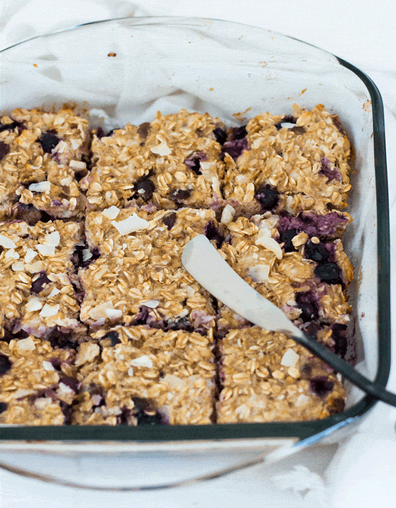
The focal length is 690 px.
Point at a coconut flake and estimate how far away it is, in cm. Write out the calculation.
Position in the image: (130, 224)
Edge pixels: (114, 226), (148, 221)
Apparent size = √((148 - 114)² + (226 - 221)²) = 34 px
Real size ≈ 1.7 cm
Distance = focal length × real size / apparent size = 690 × 1.7 / 34 = 34.5 cm
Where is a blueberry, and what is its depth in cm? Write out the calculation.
Position in the image: (307, 306)
Edge pixels: (303, 292), (311, 320)
Apparent size = √((311 - 303)² + (320 - 292)²) = 29 px
Real size ≈ 1.4 cm
Distance = focal length × real size / apparent size = 690 × 1.4 / 29 = 33.3 cm
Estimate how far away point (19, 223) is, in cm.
35.1
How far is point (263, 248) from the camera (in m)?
0.34
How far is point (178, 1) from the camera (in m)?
0.45
